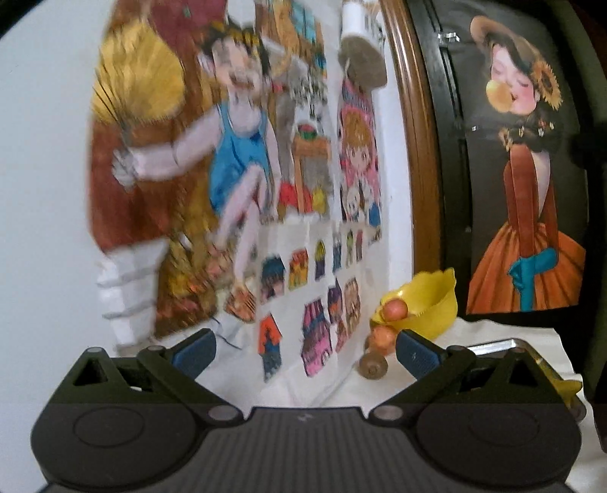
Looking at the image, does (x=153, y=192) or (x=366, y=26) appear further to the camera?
(x=366, y=26)

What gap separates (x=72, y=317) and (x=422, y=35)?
4.118 ft

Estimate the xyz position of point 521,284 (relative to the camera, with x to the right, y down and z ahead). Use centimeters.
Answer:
(82.3, 8.3, 84.1)

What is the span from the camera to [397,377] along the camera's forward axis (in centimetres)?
48.6

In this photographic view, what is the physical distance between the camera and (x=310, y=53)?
0.36 metres

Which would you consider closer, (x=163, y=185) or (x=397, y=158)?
(x=163, y=185)

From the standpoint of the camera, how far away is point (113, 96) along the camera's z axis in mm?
138

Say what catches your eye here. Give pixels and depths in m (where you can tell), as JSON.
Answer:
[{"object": "yellow bowl", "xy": [425, 303]}, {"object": "metal tray", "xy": [508, 345]}, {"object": "orange dress", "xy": [527, 190], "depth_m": 0.770}, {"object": "brown kiwi", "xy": [374, 366], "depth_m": 0.483}, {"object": "apple", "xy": [395, 309], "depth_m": 0.615}]

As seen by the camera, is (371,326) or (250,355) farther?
(371,326)

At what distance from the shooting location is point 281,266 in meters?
0.33

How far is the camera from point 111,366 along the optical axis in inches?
2.83

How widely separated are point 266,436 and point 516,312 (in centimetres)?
117.5

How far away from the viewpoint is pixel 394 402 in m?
0.06

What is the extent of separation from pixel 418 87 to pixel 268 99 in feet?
1.93

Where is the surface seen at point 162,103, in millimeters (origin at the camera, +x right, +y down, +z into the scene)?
(-112, -125, 175)

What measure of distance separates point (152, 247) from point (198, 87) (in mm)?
147

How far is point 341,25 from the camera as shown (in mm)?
455

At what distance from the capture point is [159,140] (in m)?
0.18
